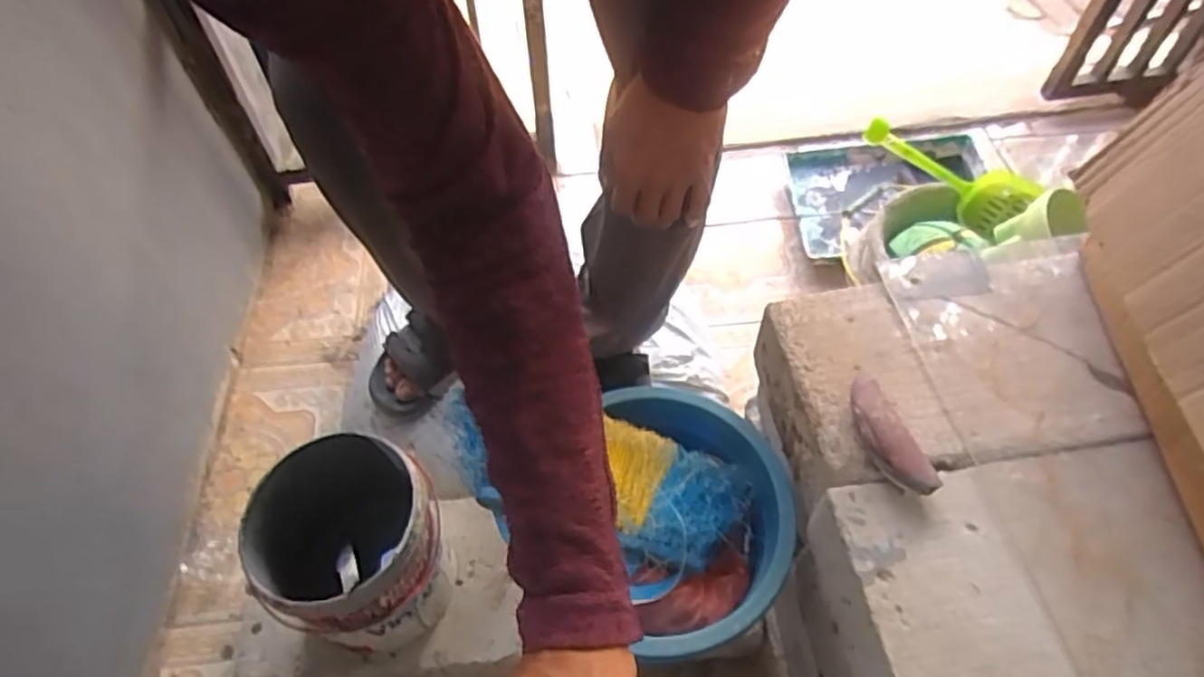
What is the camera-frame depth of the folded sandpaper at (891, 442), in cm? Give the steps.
Opposite edges: (854, 379), (927, 495)
Real size parallel to the image plane ≈ 11.4 cm
Size in the image = √((927 - 854)² + (495 - 379)²) = 137 px
Focal length ≈ 690 px
Distance from the camera = focal length · real size / size in the image = 690 · 11.4 / 137 = 57.4 cm
